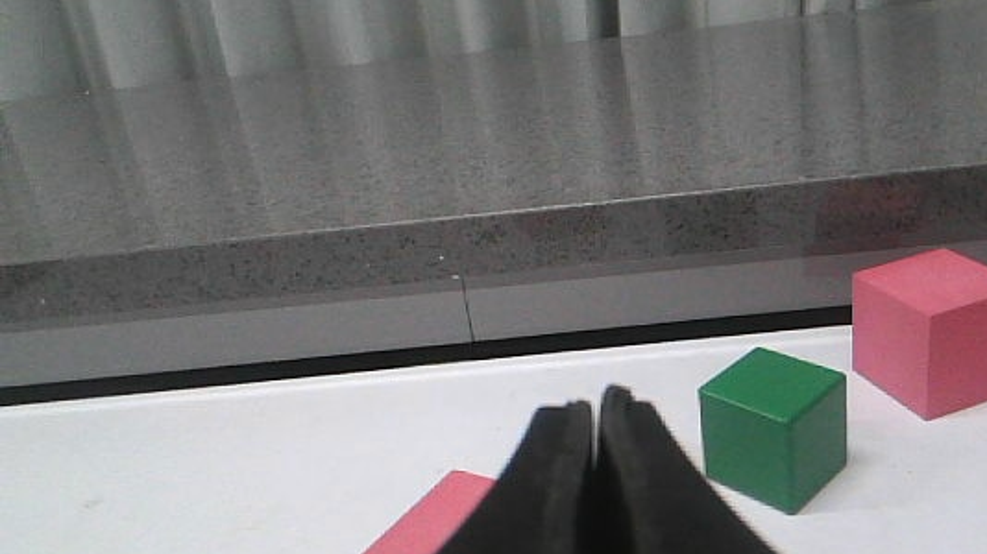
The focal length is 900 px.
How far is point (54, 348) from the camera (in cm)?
57.4
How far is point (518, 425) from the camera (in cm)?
49.6
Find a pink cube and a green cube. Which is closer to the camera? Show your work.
Pink cube: pixel (938, 316), depth ≈ 43.6 cm
Green cube: pixel (773, 409), depth ≈ 39.3 cm
Comparison: 39.3 < 43.6
Answer: green cube
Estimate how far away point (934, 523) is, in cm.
38.9
